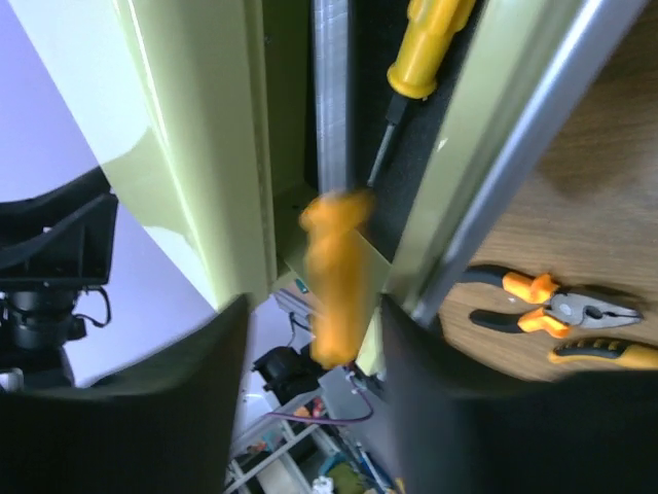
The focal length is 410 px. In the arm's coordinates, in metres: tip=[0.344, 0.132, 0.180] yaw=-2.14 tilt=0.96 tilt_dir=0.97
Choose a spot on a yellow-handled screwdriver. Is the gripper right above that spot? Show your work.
Yellow-handled screwdriver: at (435, 20)
Where the gripper would land: (573, 149)
Error right in the image ≈ -0.029 m
Error up in the image ≈ 0.074 m
Image right, in the arm's axes = (cos(yaw), sin(yaw)) = (cos(-2.14), sin(-2.14)) = (-0.539, -0.842)
Image up, in the arm's axes = (-sin(yaw), cos(yaw)) = (0.842, -0.539)
Move = error right × image right + error up × image up = -0.029 × (-0.539, -0.842) + 0.074 × (0.842, -0.539) = (0.078, -0.015) m
Goal = tip + move = (0.344, 0.132) + (0.078, -0.015) = (0.422, 0.117) m
Distance to move = √(0.078² + (-0.015)²) = 0.079 m
Lined up (within 0.02 m)? 0.079 ≥ 0.02, so no
